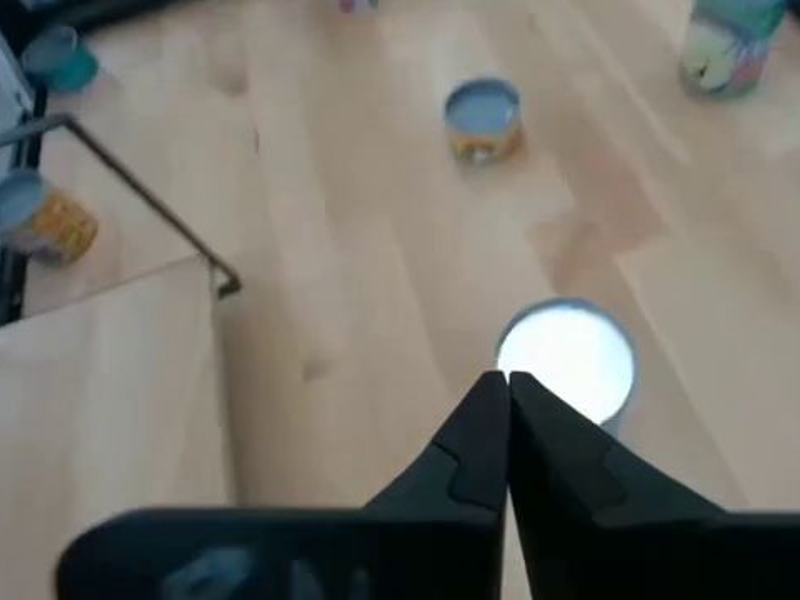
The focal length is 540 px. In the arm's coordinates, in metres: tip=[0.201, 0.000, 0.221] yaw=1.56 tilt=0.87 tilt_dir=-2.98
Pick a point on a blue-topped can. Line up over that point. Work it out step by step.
Blue-topped can: at (734, 25)
Spot straight below the gripper: (559, 514)
Gap right in the image ~ 0.152 m
Gap up in the image ~ 0.313 m
Image right, in the arm's axes = (cos(yaw), sin(yaw)) = (cos(1.56), sin(1.56)) = (0.011, 1.000)
Image up, in the arm's axes = (-sin(yaw), cos(yaw)) = (-1.000, 0.011)
Move = gap right * image right + gap up * image up = 0.152 * (0.011, 1.000) + 0.313 * (-1.000, 0.011) = (-0.311, 0.155) m
New position = tip + move = (0.201, 0.000) + (-0.311, 0.155) = (-0.110, 0.155) m
Distance to move = sqrt((-0.311)**2 + 0.155**2) = 0.347 m
Lined up before moving (within 0.02 m)? 0.347 >= 0.02, so no
